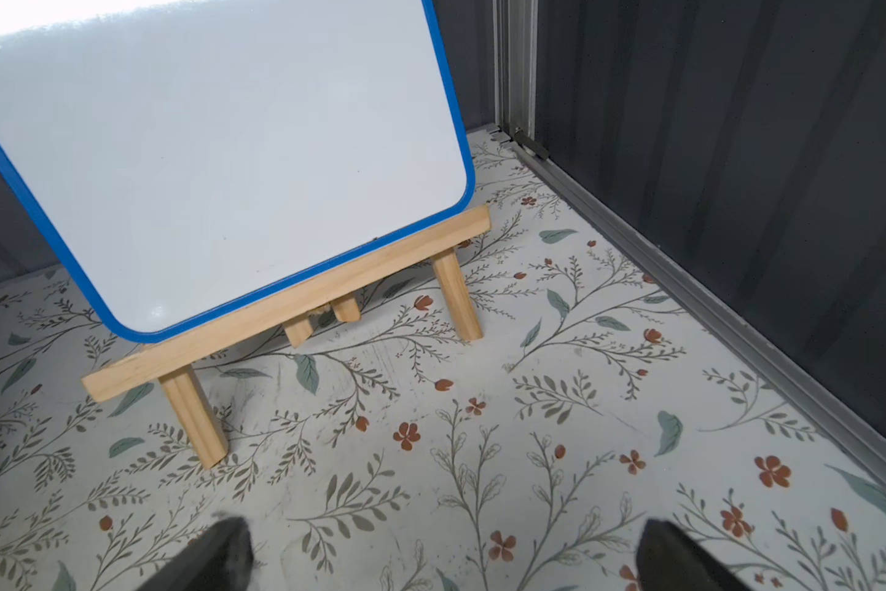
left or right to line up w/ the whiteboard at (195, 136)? left
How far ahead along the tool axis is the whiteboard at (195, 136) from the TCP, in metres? 0.143
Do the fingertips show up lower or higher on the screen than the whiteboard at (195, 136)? lower
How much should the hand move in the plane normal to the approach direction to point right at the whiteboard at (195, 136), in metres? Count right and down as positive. -0.120, -0.068
